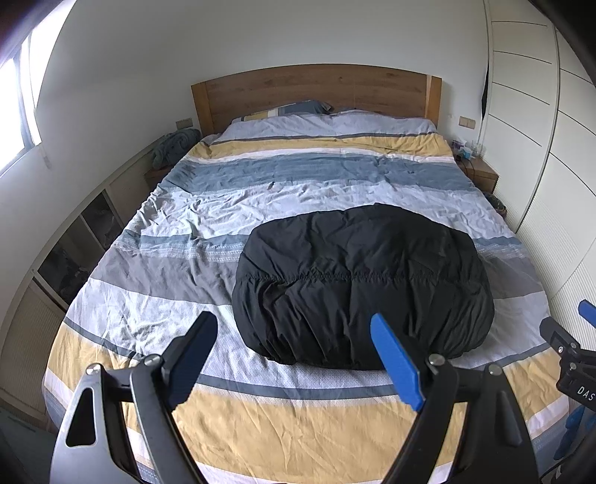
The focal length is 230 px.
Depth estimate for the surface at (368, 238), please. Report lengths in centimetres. Approximately 40.7 centimetres
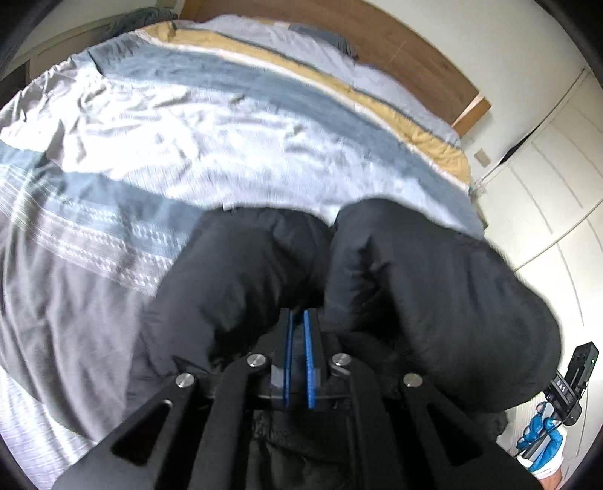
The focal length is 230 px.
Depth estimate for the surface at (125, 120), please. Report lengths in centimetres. Approximately 23.4 centimetres
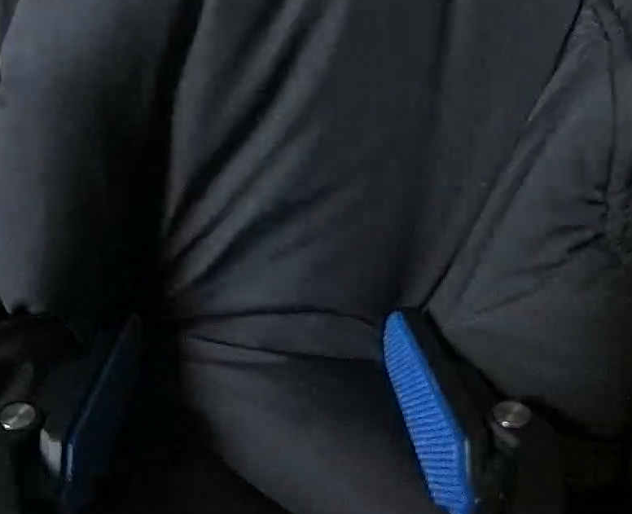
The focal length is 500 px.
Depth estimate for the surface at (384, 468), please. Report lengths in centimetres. Approximately 10.1 centimetres
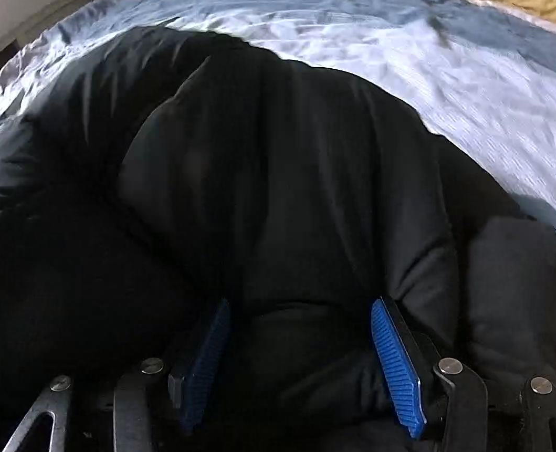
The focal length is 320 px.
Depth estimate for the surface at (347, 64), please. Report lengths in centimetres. Approximately 32.4 centimetres
